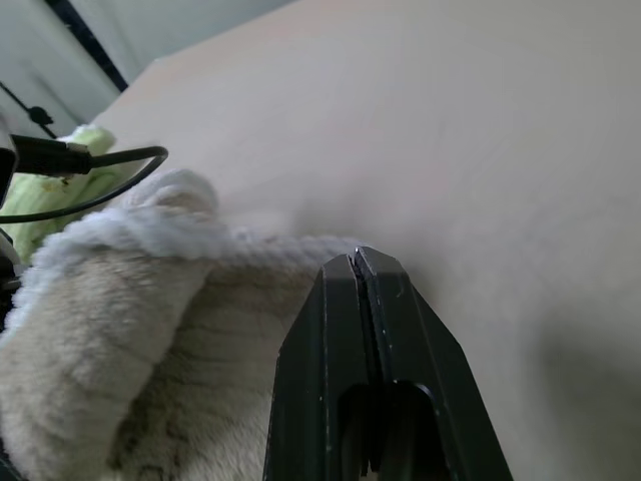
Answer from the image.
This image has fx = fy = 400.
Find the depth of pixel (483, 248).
0.16 meters
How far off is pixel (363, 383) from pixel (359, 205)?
0.16 meters
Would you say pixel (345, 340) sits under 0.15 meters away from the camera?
Yes
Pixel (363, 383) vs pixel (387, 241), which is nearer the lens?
Pixel (363, 383)
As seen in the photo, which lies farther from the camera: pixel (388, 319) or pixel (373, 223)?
Pixel (373, 223)
